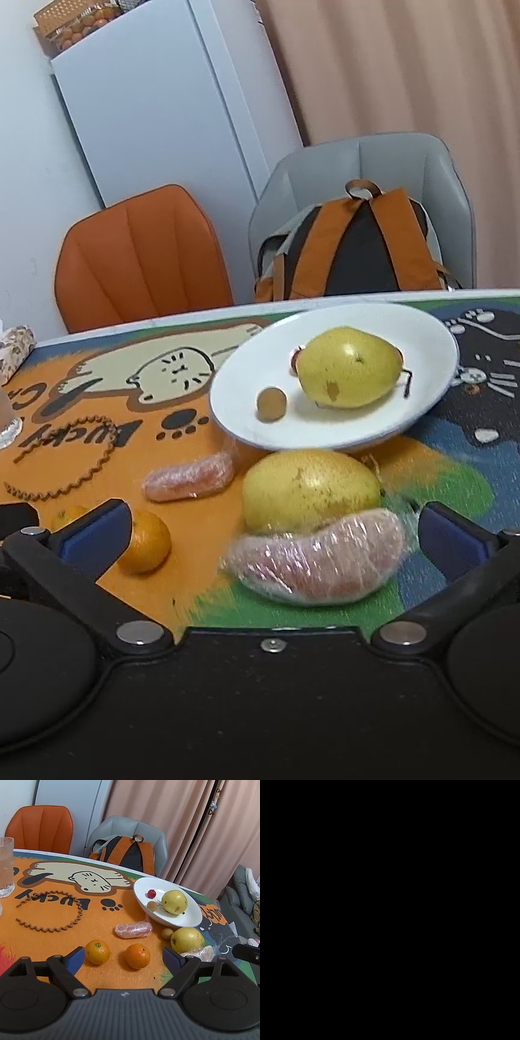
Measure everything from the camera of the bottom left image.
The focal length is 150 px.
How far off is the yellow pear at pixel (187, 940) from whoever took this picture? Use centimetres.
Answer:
26.4
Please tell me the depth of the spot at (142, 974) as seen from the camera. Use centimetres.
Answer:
23.7
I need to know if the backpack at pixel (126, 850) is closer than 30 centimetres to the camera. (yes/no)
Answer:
No
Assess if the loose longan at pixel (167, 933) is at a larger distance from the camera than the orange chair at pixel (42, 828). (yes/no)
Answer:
No
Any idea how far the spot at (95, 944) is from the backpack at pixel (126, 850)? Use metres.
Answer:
0.647
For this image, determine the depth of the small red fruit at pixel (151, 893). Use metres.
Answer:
0.408
